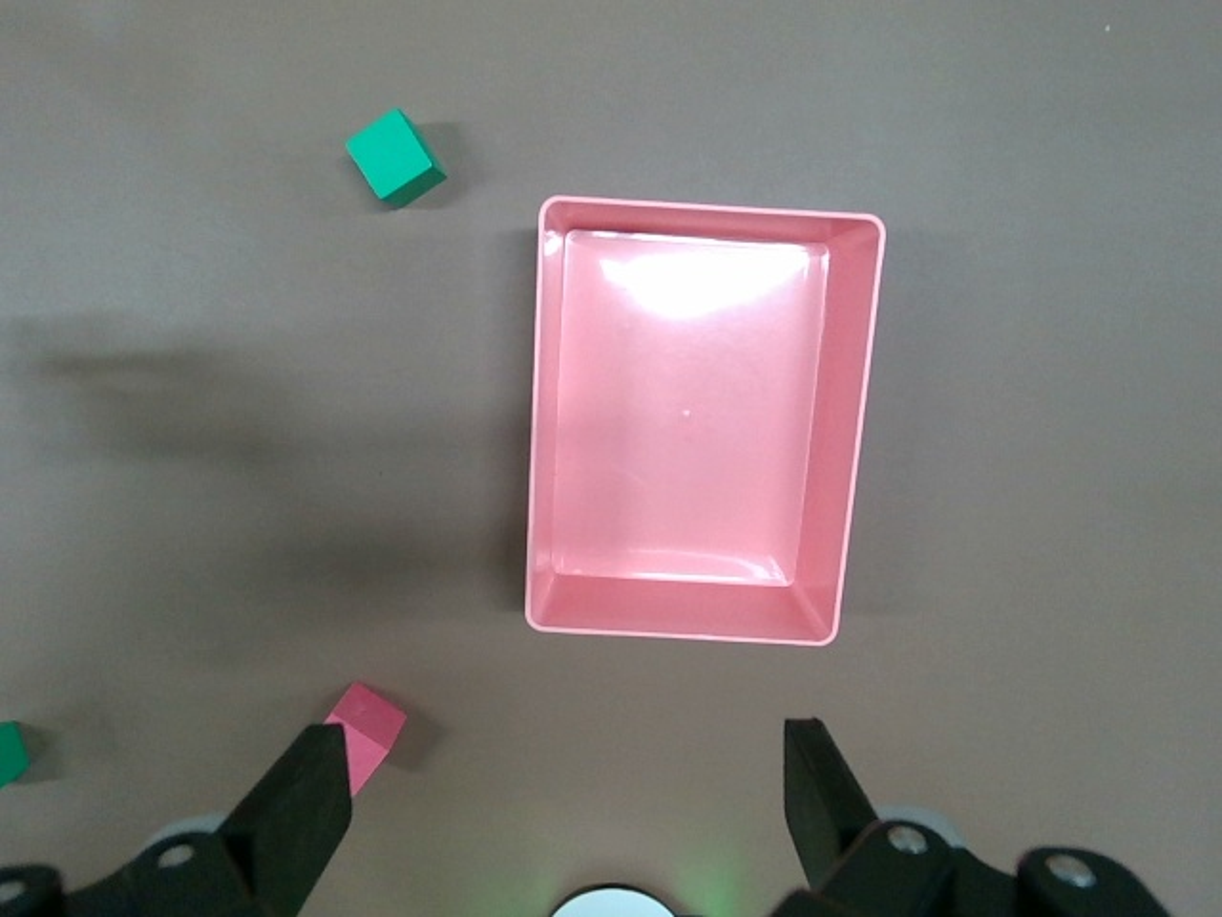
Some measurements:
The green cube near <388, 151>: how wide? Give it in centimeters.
About 5.1 cm.
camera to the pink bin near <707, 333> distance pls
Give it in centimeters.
About 62.1 cm.
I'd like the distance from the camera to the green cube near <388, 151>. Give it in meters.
About 0.551 m.
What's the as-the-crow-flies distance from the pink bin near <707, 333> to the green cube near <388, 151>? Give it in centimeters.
About 28.6 cm.
